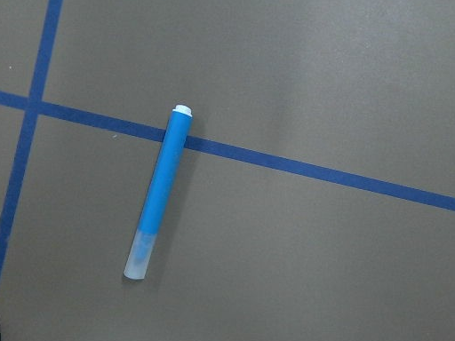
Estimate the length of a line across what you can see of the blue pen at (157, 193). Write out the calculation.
Real span ≈ 13.4 cm
Edge pixels: (132, 278), (184, 105)
Span in pixels = √((184 − 132)² + (278 − 105)²) = 181 px
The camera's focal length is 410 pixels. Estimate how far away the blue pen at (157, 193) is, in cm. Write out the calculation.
Distance = focal length × real span ÷ span in pixels = 410 × 13.4 ÷ 181 = 30.4 cm
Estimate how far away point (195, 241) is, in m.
0.317
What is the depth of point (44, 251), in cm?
31.2
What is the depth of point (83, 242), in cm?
31.3
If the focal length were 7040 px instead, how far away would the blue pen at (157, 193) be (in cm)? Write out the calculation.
Distance = focal length × real span ÷ span in pixels = 7040 × 13.4 ÷ 181 = 521.2 cm
